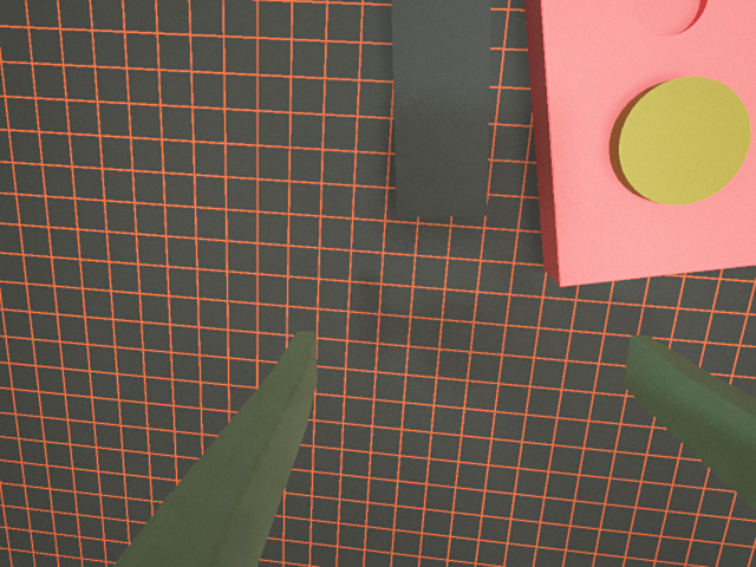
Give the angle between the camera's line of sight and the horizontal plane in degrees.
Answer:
74°
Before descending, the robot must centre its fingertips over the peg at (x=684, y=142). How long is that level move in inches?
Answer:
3.7 in
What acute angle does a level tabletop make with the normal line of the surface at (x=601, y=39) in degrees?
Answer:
90°
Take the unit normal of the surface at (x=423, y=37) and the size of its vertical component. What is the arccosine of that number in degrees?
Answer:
0°
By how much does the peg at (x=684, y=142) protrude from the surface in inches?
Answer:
0.4 in
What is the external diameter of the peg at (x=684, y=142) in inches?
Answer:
1.7 in
